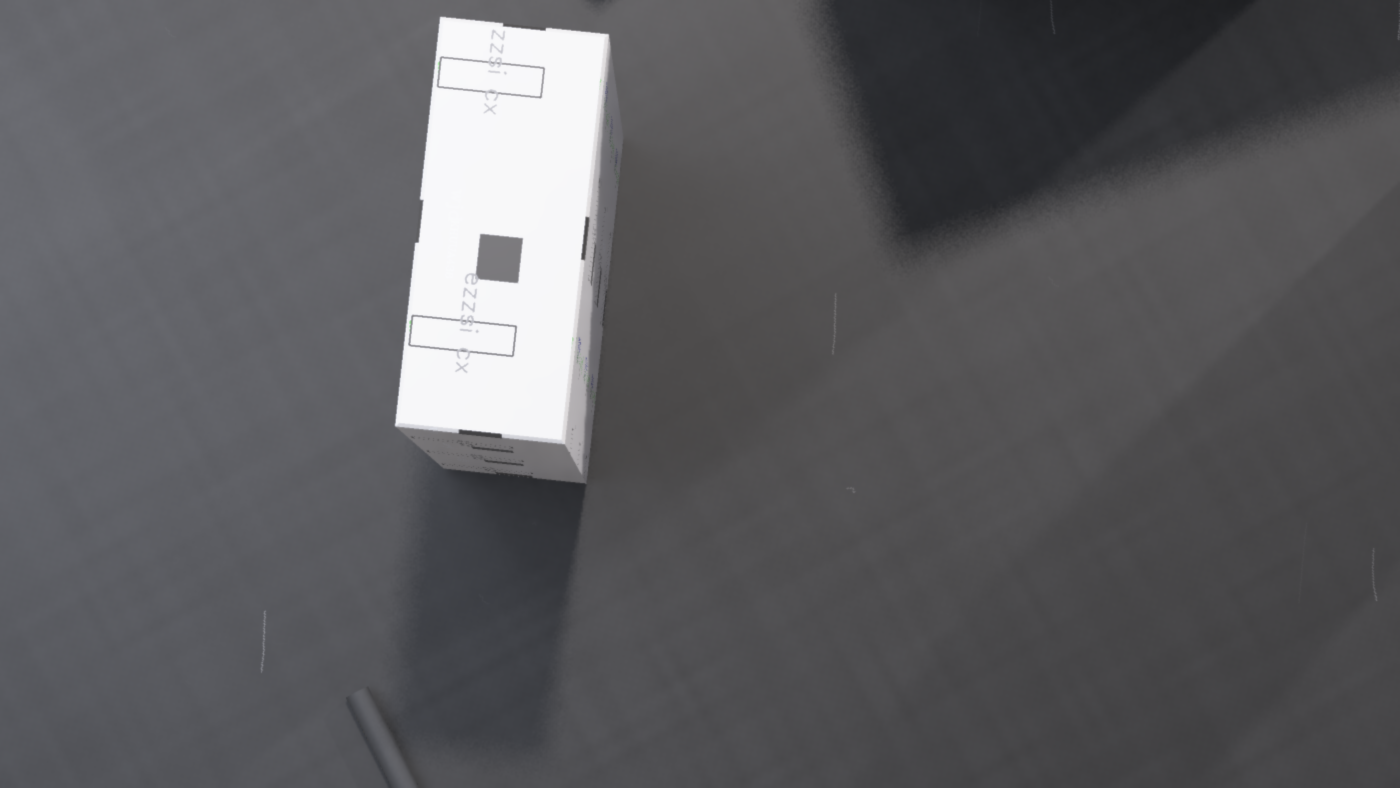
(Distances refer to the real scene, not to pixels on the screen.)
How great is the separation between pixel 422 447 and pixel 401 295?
0.103 meters

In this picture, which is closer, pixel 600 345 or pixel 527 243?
pixel 527 243

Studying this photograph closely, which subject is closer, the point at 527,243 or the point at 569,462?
the point at 527,243

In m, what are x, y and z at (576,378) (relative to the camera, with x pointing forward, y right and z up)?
(0.926, -0.027, 0.003)

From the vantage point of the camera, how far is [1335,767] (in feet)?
3.483

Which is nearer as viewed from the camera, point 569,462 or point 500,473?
point 569,462

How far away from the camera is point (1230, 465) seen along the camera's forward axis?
1.067 m

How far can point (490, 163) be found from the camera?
901mm

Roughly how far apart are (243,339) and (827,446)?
5.80 inches

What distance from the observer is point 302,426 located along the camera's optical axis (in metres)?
1.068

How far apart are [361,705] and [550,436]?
0.592ft

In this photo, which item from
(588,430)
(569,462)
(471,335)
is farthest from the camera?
(588,430)

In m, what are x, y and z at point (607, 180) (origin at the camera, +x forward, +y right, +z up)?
(0.989, -0.021, 0.049)

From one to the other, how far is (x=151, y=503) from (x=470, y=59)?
0.687 ft

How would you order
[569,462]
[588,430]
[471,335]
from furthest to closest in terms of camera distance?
[588,430] → [569,462] → [471,335]

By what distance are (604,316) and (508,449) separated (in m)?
0.131

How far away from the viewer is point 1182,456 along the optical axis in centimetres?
106.7

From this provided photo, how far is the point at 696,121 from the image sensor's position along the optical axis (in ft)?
3.520

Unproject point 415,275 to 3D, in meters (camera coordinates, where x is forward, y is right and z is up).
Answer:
(0.900, -0.059, 0.025)

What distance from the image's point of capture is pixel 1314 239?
1071 millimetres

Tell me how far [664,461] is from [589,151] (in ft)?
0.588

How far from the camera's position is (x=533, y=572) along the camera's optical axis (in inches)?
41.93

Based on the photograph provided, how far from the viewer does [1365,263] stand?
3.511 feet
